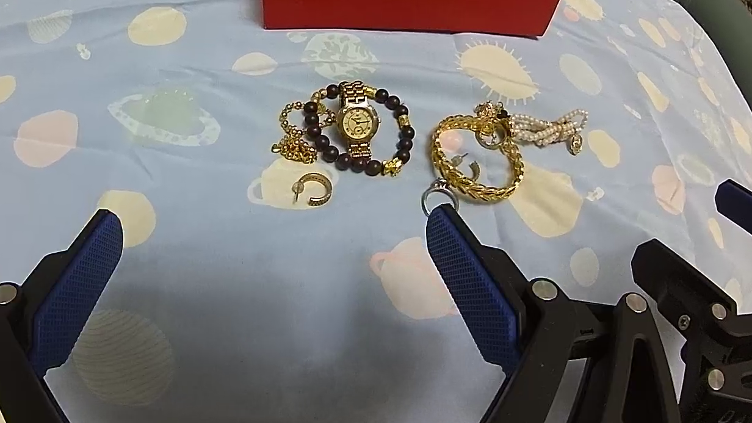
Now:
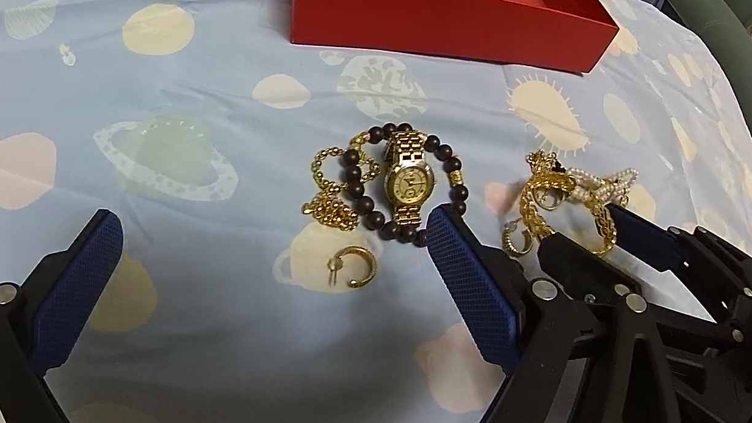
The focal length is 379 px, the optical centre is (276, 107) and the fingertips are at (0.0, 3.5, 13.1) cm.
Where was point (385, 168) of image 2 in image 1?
[340, 115]
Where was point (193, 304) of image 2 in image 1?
[184, 221]
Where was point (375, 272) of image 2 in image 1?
[331, 193]
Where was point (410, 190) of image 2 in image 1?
[358, 127]
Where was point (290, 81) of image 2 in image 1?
[262, 56]
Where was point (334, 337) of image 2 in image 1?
[297, 245]
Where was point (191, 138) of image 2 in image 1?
[184, 102]
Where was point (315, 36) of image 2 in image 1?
[283, 21]
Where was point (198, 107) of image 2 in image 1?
[188, 79]
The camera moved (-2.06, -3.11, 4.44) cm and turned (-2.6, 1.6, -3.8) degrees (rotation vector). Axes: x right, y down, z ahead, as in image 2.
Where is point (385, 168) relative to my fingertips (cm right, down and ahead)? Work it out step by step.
In image 1: (340, 115)
Lens distortion: small
Without the rotation = (340, 115) rotated by (2.6, -1.6, 3.8) degrees = (329, 102)
Parallax in y = 102 − 168 = -66 px
Pixels from centre = 102 − 107 = -5 px
Depth = (focal length × move down − pixels from centre × move ahead) ÷ parallax = (379 × (-3.11) − (-5) × 4.44) ÷ (-66) = (-1178.69 − (-22.2)) ÷ (-66) = -1156.49 ÷ (-66) = 17.5 cm
Right of the camera ≈ 5.3 cm
Down from the camera ≈ 2.9 cm
From the fingertips = (right, down, depth) − fingertips = (5.3, 2.9, 17.5) − (0.0, 3.5, 13.1) = (5.3, -0.6, 4.4) cm
Is that point where the fingertips would close? no
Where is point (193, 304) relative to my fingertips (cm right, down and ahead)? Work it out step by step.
In image 1: (184, 221)
Lens distortion: too large to triangulate
Estimated depth ≈ 12.8 cm
Right of the camera ≈ -3.2 cm
Down from the camera ≈ 7.5 cm
From the fingertips = (right, down, depth) − fingertips = (-3.2, 7.5, 12.8) − (0.0, 3.5, 13.1) = (-3.2, 4.0, -0.3) cm
Is that point where the fingertips would close? no
